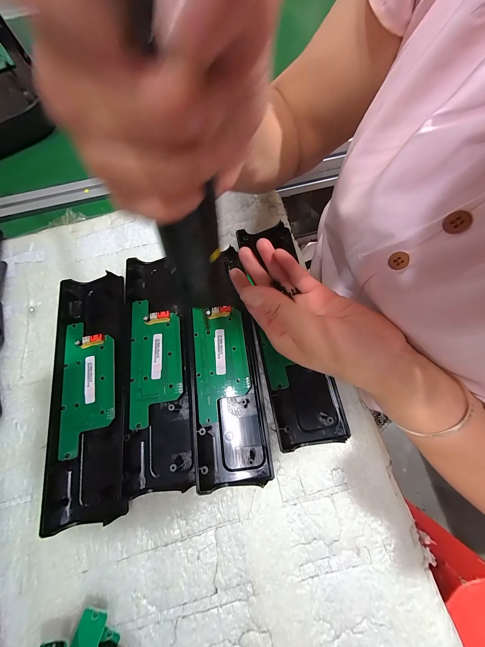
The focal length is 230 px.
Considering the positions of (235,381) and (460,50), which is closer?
(460,50)

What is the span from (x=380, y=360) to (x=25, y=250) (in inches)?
17.22

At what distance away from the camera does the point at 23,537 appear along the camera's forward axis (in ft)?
0.683

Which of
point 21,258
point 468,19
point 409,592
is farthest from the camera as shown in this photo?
point 21,258

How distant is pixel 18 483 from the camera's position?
22.3cm

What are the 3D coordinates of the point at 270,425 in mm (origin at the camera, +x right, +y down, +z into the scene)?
(29, 104, 233)

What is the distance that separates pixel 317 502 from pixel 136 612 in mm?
174

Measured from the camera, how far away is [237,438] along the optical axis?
224 millimetres

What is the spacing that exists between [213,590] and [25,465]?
0.693 ft

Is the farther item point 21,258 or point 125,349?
point 21,258

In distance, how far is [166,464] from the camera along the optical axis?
0.721ft

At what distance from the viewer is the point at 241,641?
0.179 m

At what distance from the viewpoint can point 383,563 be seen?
19.0 cm

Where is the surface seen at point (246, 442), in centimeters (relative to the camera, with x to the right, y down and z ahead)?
(0.4, 11.5, 22.2)

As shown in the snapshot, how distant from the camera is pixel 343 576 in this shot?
0.188m

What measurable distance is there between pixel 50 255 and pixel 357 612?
49.2cm

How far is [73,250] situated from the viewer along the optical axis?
310mm

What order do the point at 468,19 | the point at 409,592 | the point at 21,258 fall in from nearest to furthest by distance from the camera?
1. the point at 468,19
2. the point at 409,592
3. the point at 21,258

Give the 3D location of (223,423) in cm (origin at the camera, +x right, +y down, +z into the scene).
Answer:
(-2.0, 10.1, 23.0)

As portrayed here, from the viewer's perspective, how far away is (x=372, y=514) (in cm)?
20.1

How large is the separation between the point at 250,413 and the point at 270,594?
0.456 ft

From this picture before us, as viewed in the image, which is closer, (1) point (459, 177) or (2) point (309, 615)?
(1) point (459, 177)

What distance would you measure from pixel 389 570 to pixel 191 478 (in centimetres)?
17.9
